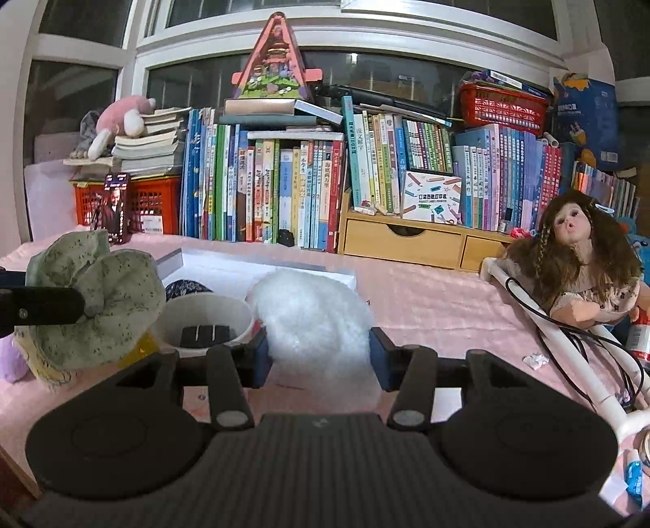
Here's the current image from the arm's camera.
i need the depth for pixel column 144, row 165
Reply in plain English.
The camera sees pixel column 144, row 165 at a depth of 571 millimetres.
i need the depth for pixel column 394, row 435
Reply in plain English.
The camera sees pixel column 394, row 435 at a depth of 51 millimetres.
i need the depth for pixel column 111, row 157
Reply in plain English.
The camera sees pixel column 111, row 157 at a depth of 546 millimetres.
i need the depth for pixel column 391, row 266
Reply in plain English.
The camera sees pixel column 391, row 266 at a depth of 563 millimetres.
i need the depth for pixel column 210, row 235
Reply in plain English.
The camera sees pixel column 210, row 235 at a depth of 653 millimetres.
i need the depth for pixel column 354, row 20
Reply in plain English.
The camera sees pixel column 354, row 20 at a depth of 585 millimetres.
